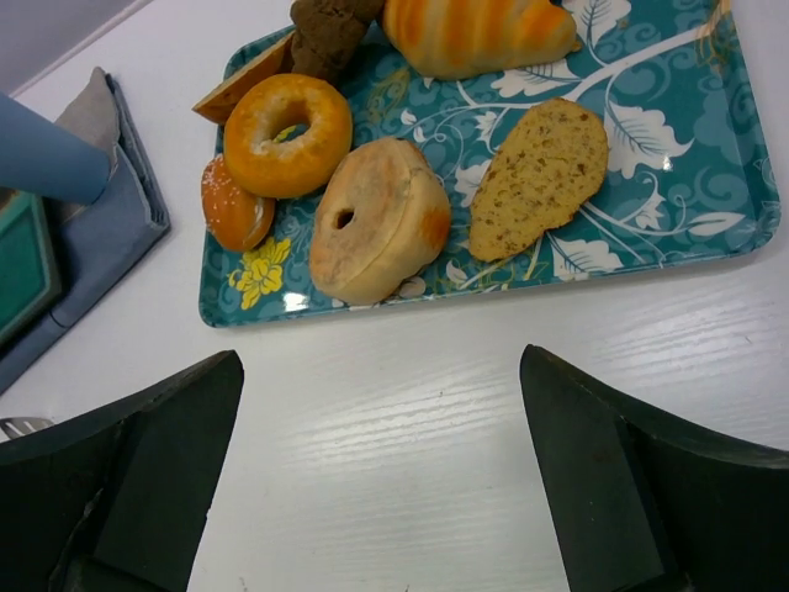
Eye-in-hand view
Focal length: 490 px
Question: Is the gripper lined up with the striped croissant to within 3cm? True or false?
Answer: False

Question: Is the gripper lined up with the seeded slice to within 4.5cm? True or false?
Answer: False

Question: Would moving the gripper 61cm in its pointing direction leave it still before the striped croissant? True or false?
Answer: False

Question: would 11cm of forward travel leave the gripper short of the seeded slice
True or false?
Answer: True

